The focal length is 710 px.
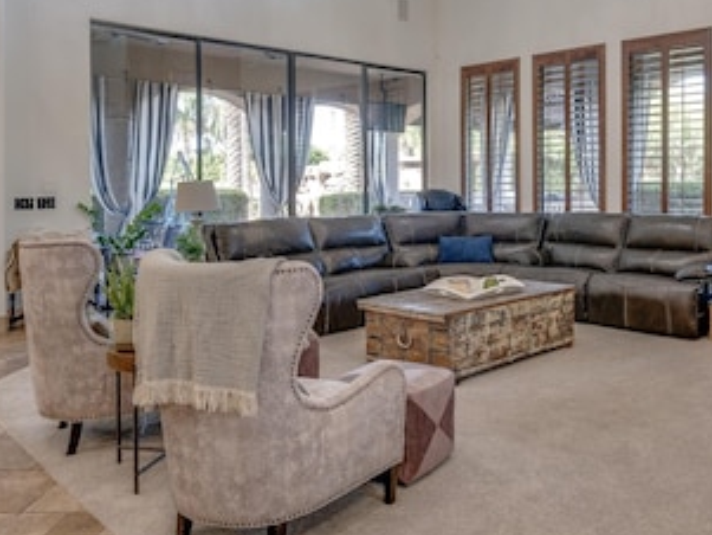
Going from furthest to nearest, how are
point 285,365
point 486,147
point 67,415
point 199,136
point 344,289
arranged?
point 486,147 → point 199,136 → point 344,289 → point 67,415 → point 285,365

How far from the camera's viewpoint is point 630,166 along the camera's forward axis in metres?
7.69

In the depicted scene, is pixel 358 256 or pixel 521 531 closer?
pixel 521 531

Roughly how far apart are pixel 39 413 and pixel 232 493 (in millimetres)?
1991

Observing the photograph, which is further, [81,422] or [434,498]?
[81,422]

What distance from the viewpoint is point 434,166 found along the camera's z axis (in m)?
10.00

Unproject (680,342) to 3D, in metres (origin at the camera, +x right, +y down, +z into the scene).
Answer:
(2.63, 0.60, 5.53)

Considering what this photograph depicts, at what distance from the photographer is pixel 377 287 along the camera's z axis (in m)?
6.65

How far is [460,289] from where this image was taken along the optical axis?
5264 mm

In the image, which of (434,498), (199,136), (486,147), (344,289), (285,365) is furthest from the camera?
(486,147)

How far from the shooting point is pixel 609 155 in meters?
7.87

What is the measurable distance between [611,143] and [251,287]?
21.5 ft

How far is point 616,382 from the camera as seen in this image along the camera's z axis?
4.57 metres

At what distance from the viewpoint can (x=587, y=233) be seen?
696cm

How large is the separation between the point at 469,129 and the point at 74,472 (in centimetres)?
712

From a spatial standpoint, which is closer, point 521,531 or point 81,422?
point 521,531

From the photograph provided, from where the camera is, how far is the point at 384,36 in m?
9.25

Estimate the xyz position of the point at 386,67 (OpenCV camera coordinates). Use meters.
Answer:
(0.44, -2.71, 9.38)

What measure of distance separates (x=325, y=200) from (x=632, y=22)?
168 inches

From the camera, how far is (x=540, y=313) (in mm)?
5280

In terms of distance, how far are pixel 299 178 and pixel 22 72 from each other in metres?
3.12

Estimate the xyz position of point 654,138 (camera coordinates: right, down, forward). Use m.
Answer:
(3.33, -1.43, 7.43)

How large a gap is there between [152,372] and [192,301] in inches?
11.5
